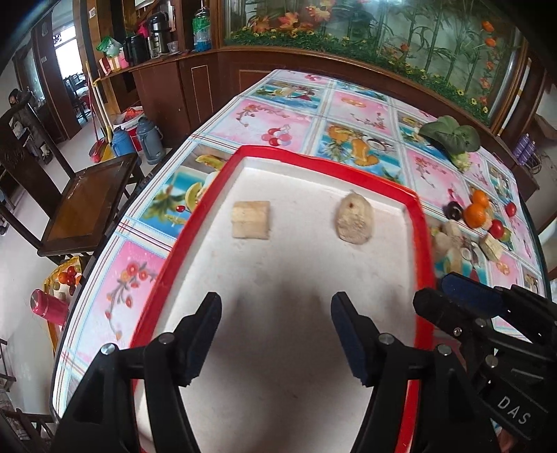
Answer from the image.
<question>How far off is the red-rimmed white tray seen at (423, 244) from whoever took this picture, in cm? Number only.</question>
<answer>16</answer>
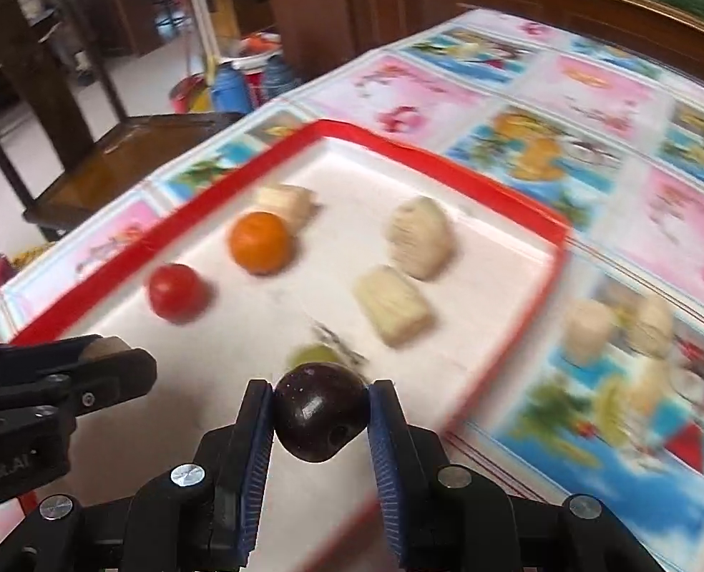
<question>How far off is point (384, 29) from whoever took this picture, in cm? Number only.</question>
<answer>129</answer>
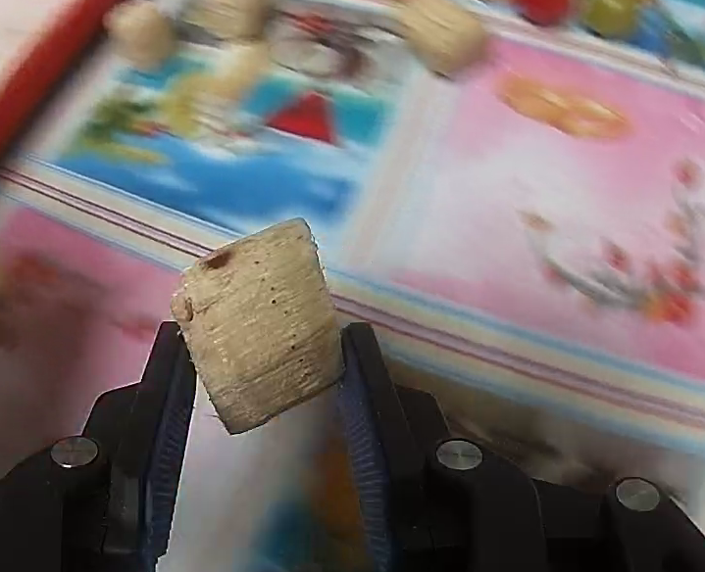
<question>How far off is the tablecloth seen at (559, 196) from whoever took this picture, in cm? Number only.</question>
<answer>20</answer>
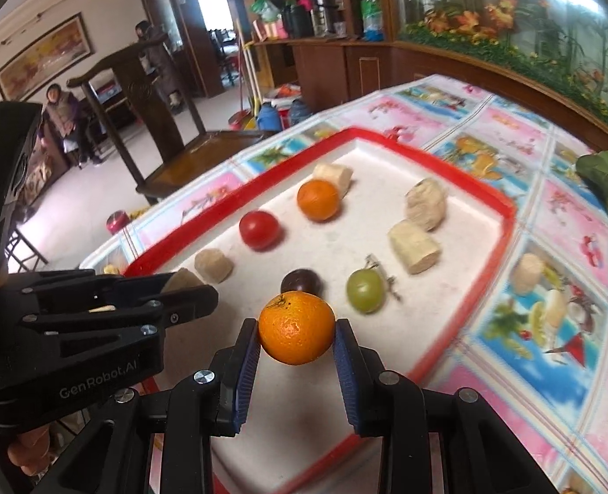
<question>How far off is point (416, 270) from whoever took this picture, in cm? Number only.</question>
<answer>17</answer>
